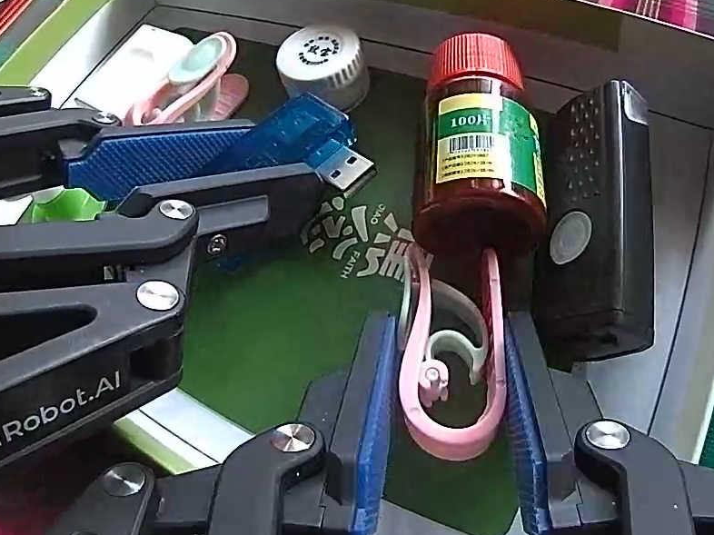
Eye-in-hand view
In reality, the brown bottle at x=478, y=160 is 2.8 centimetres wide.
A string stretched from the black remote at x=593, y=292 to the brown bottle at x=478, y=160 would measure 3.8 centimetres.
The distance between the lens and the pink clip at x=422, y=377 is 11.0 centimetres.
